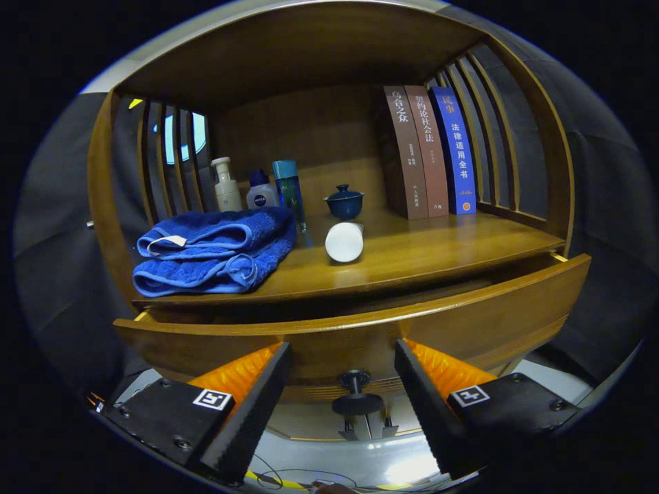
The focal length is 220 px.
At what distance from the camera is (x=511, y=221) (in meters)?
0.247

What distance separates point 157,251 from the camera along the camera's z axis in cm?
19.8

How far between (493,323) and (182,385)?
7.27 inches

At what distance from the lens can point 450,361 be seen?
3.56 inches

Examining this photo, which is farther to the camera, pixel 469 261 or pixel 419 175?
pixel 419 175

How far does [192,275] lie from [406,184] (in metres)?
0.312

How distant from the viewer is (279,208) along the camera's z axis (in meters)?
0.297

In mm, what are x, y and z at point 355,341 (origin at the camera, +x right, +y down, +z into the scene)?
(15, 64, 122)

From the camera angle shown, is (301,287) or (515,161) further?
(515,161)

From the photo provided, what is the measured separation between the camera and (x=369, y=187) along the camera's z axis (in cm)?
48.1

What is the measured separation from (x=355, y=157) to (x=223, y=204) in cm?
29.6

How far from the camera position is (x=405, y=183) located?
315 millimetres

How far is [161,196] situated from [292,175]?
0.228 meters

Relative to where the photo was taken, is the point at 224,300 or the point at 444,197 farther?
the point at 444,197

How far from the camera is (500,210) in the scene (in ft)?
0.892

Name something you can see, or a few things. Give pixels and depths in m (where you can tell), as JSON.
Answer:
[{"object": "wooden cabinet", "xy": [103, 205]}, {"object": "drawer knob", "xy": [354, 391]}, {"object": "small blue lidded cup", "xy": [343, 202], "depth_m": 0.374}, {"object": "folded blue towel", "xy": [212, 254], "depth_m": 0.191}, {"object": "white tube", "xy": [345, 241], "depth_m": 0.208}]

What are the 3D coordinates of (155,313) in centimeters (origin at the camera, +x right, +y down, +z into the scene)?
(-21.4, 8.8, 20.0)

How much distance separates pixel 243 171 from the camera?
0.476m
